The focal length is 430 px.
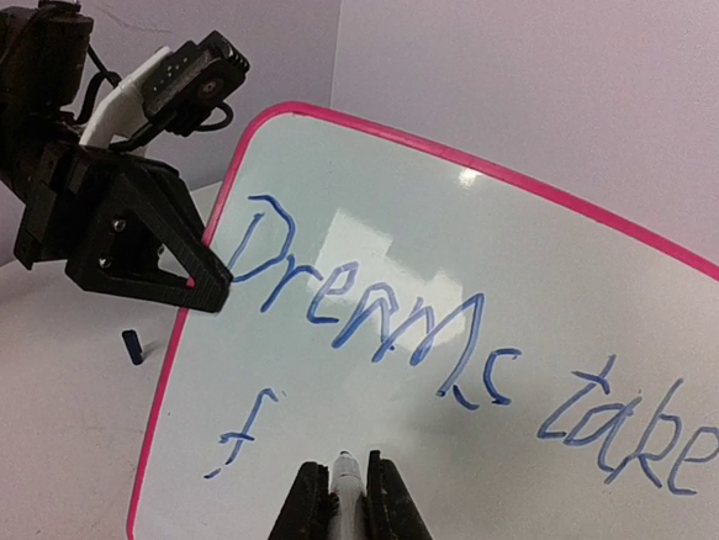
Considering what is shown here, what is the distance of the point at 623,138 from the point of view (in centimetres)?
42.9

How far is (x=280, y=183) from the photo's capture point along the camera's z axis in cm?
18.7

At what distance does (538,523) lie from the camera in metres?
0.148

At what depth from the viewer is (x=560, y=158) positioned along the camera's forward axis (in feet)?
1.643

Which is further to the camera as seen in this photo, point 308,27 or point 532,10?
point 308,27

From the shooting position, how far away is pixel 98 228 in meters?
0.176

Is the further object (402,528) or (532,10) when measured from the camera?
(532,10)

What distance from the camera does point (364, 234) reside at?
175mm

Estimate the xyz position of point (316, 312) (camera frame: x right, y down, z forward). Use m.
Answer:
(-0.018, 0.018, 0.180)

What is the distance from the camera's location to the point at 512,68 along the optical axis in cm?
49.2

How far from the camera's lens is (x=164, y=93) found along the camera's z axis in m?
0.175

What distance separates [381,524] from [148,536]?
0.231m

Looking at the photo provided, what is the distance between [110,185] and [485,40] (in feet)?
1.682

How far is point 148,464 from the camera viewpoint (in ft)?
0.677

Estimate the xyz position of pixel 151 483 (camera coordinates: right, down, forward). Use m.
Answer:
(-0.120, 0.126, 0.206)

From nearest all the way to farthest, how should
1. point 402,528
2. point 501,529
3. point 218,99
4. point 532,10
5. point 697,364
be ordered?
point 402,528
point 697,364
point 501,529
point 218,99
point 532,10

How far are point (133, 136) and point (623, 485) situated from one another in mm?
287

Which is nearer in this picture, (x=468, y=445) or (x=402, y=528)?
(x=402, y=528)

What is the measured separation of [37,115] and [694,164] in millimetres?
605

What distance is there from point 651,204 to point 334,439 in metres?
0.475

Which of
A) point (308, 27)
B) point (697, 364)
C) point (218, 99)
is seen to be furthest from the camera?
point (308, 27)

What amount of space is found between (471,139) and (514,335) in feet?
1.607

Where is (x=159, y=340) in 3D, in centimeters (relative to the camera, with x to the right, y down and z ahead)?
(-20.2, 7.3, 39.4)
